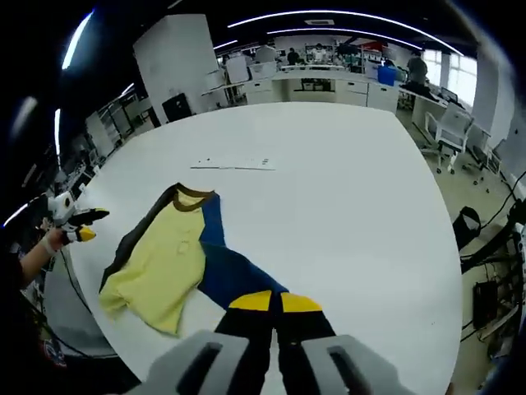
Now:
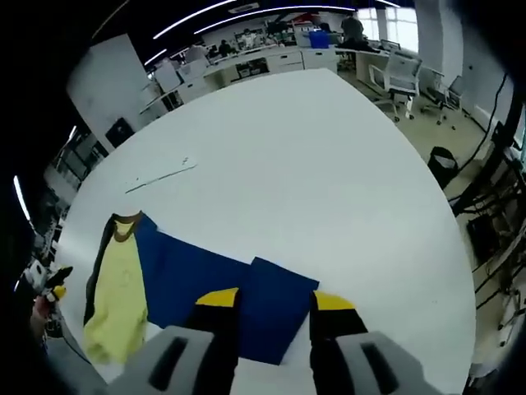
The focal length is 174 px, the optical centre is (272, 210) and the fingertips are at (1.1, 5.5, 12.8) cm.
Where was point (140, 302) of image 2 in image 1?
[195, 273]
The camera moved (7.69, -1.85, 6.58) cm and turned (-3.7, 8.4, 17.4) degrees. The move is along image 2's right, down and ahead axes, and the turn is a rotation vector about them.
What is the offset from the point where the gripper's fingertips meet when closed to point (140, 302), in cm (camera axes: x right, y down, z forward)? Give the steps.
In image 1: (195, 273)
Lens distortion: too large to triangulate
Estimated depth: about 18.4 cm
Right of the camera: about -20.5 cm
Down from the camera: about 14.4 cm
From the fingertips = (right, down, depth) - fingertips = (-20.5, 14.4, 18.4) - (1.1, 5.5, 12.8) = (-21.6, 8.9, 5.6) cm
Between the fingers? no
